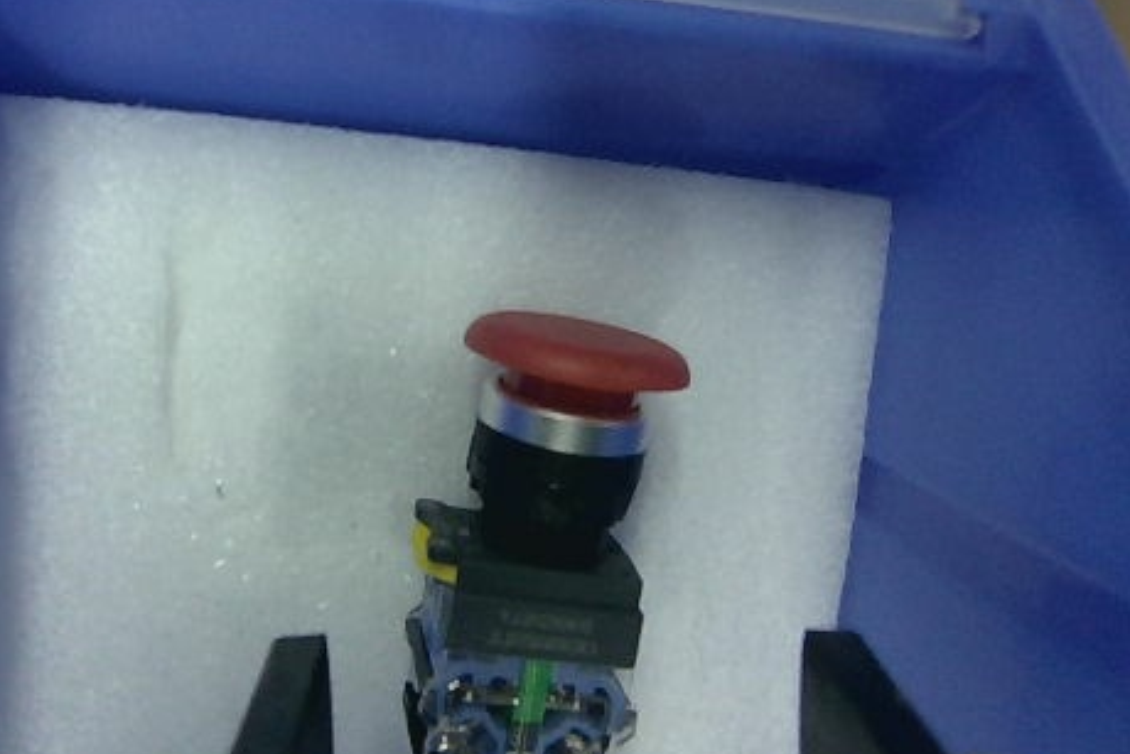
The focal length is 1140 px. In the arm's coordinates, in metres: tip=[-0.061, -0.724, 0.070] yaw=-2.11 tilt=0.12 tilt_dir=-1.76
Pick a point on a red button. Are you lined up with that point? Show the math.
Red button: pixel (541, 526)
Going straight down, the gripper lands at: (530, 616)
Offset right in the image ≈ 0.003 m
Offset up in the image ≈ 0.015 m
Image right, in the arm's axes = (cos(yaw), sin(yaw)) = (cos(-2.11), sin(-2.11)) = (-0.513, -0.858)
Image up, in the arm's axes = (-sin(yaw), cos(yaw)) = (0.858, -0.513)
Move = offset right × image right + offset up × image up = 0.003 × (-0.513, -0.858) + 0.015 × (0.858, -0.513) = (0.011, -0.010) m
New position = tip + move = (-0.061, -0.724) + (0.011, -0.010) = (-0.050, -0.734) m
Distance to move = √(0.011² + (-0.010)²) = 0.015 m
Lined up (within 0.02 m)? 0.015 < 0.02, so yes
